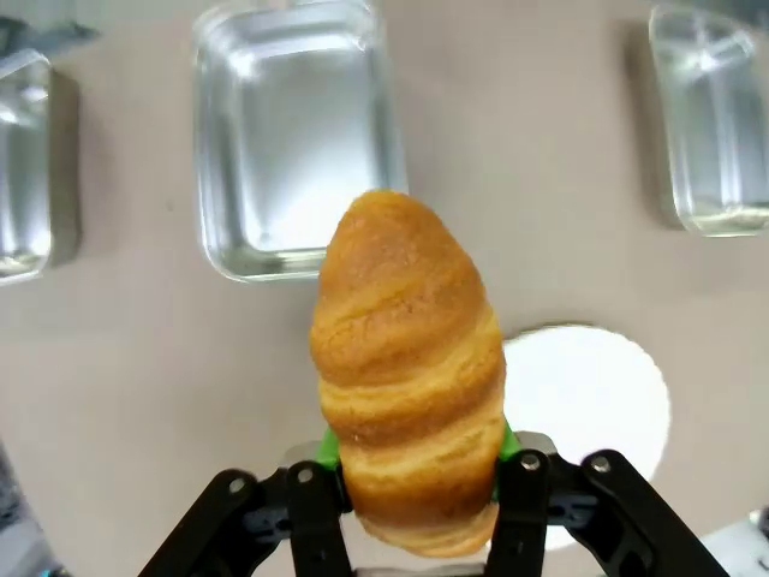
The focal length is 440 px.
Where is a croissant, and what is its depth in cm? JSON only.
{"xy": [406, 337], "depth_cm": 9.6}
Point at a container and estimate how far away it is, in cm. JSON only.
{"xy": [297, 135], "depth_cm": 30.1}
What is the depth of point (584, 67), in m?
0.296
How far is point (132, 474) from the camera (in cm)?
34.8
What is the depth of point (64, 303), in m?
0.320
